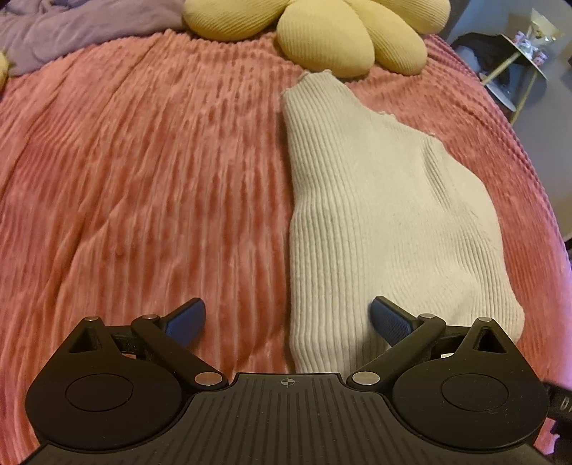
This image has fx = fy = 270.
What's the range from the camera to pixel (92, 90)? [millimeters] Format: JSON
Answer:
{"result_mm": 239}
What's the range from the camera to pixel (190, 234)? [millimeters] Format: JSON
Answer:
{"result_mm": 190}
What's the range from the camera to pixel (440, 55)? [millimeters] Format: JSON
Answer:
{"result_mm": 513}
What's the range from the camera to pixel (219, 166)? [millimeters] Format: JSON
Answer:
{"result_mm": 221}
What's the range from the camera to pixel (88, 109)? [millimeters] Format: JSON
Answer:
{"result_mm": 225}
